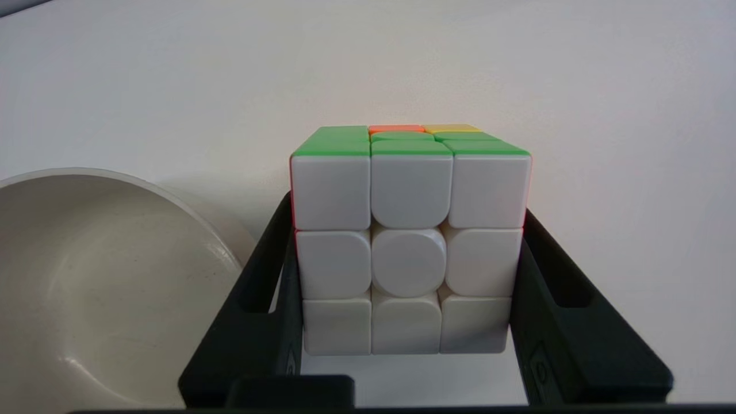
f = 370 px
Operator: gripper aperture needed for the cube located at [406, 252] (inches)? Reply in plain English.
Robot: The estimated width of the cube located at [406, 252] is 0.8 inches.
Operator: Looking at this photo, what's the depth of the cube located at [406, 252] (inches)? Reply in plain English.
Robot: The estimated depth of the cube located at [406, 252] from the camera is 3.9 inches.
